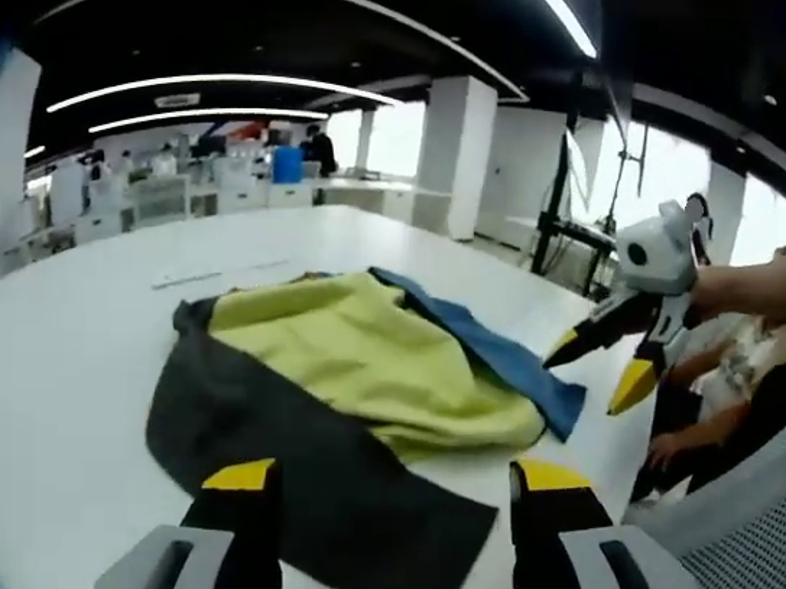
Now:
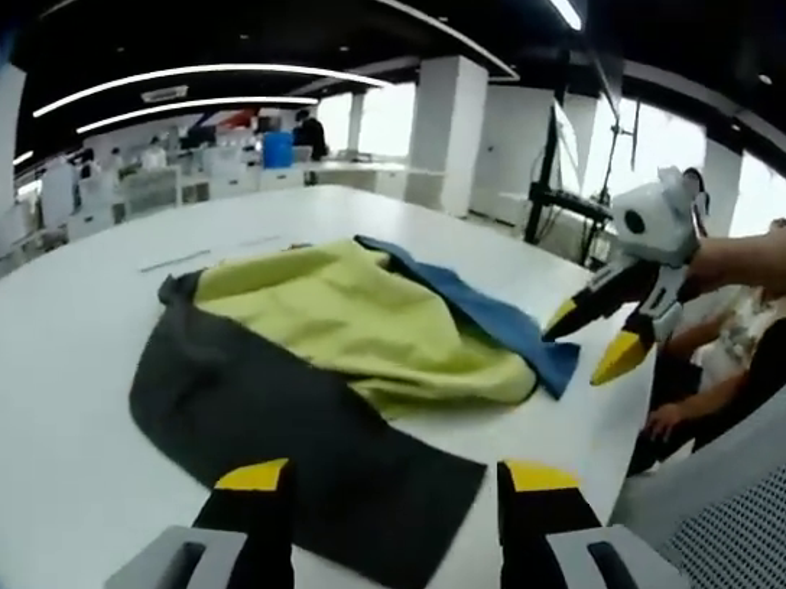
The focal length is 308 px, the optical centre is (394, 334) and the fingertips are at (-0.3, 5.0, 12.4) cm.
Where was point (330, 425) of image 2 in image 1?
[352, 470]
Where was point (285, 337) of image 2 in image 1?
[303, 375]
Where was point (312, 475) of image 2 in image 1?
[331, 514]
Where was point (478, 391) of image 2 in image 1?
[491, 437]
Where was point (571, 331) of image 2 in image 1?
[571, 359]
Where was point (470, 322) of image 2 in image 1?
[482, 364]
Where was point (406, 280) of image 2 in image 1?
[420, 318]
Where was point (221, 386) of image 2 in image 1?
[241, 427]
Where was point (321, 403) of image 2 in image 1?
[343, 448]
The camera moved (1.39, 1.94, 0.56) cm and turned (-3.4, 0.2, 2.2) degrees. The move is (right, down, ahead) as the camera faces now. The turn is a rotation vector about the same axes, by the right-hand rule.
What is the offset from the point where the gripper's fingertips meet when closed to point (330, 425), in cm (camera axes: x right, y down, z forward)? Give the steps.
Match in image 1: (352, 470)
Lens distortion: small
With the camera's turn undone = (352, 470) rotated by (3.4, -0.2, -2.2) degrees = (357, 450)
Disparity in x = 357 - 330 = 27 px
Pixels from centre = 357 - 394 = -37 px
Depth = (focal length × move right - pixels from centre × move ahead) / disparity = (308 × 1.39 - (-37) × 0.56) / 27 = (428.12 - (-20.72)) / 27 = 448.84 / 27 = 16.6 cm
Right of the camera ≈ -3.7 cm
Down from the camera ≈ 5.1 cm
Offset = (right, down, depth) - fingertips = (-3.7, 5.1, 16.6) - (-0.3, 5.0, 12.4) = (-3.4, 0.1, 4.2) cm
If I closed now, would that point be between the fingertips? no
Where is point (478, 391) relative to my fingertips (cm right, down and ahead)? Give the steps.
Match in image 1: (491, 437)
Lens distortion: too large to triangulate
Depth by eye ≈ 19.7 cm
Right of the camera ≈ 5.6 cm
Down from the camera ≈ 3.8 cm
Offset = (right, down, depth) - fingertips = (5.6, 3.8, 19.7) - (-0.3, 5.0, 12.4) = (5.9, -1.2, 7.3) cm
If I closed now, would that point be between the fingertips? no
